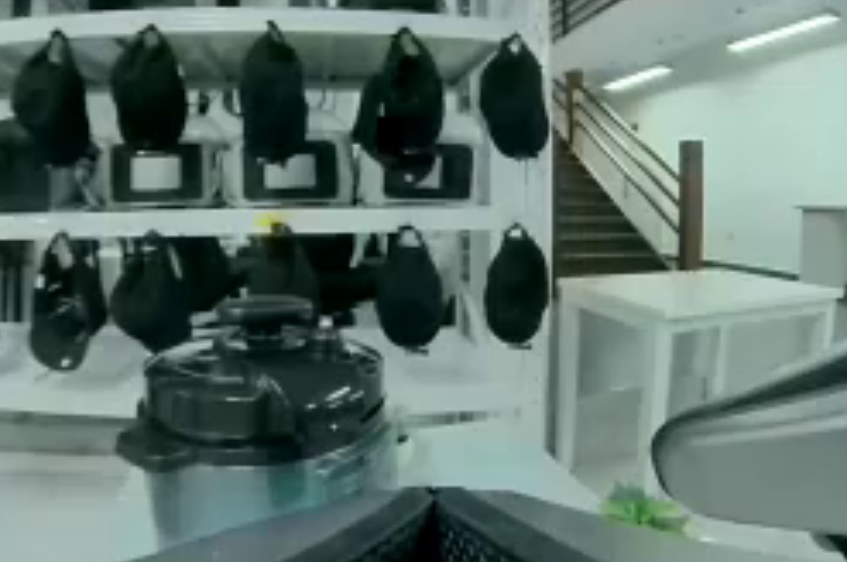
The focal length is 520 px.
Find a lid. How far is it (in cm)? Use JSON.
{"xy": [276, 388], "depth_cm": 41.6}
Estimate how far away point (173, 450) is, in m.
0.383
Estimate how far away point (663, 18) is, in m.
4.688
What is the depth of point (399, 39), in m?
1.047
